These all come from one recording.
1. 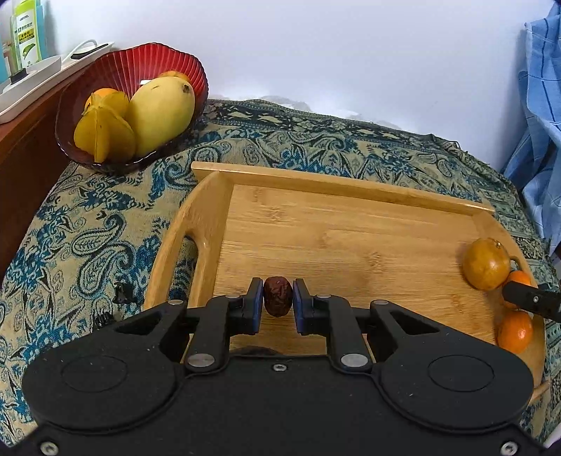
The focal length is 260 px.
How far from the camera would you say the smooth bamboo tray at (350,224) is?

24.0 centimetres

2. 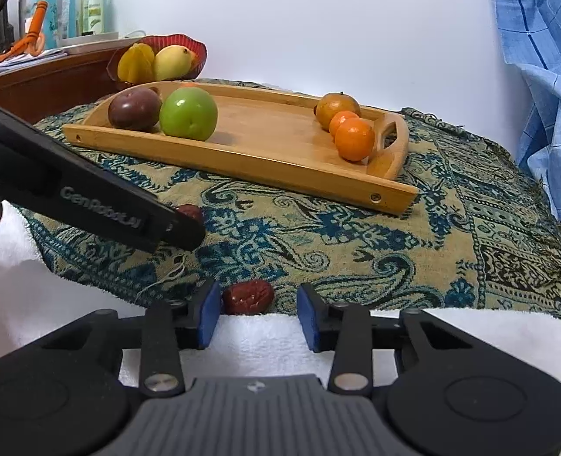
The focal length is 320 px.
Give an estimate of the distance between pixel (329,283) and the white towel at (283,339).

6.4 centimetres

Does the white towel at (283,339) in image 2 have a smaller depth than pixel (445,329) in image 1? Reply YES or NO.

NO

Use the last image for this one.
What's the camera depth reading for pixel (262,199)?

26.0 centimetres

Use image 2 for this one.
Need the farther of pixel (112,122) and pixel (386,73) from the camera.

Pixel (386,73)

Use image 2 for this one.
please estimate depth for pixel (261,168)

26.4 centimetres

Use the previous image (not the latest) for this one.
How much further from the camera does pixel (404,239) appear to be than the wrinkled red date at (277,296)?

9.6 centimetres

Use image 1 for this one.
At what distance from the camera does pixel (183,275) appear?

19.1 centimetres

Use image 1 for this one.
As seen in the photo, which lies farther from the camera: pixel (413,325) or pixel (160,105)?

Pixel (160,105)

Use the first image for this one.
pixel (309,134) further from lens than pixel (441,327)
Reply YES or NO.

YES

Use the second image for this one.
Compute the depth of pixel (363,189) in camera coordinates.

24.6 centimetres

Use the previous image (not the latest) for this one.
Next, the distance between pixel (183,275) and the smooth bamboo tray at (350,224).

15.4 centimetres

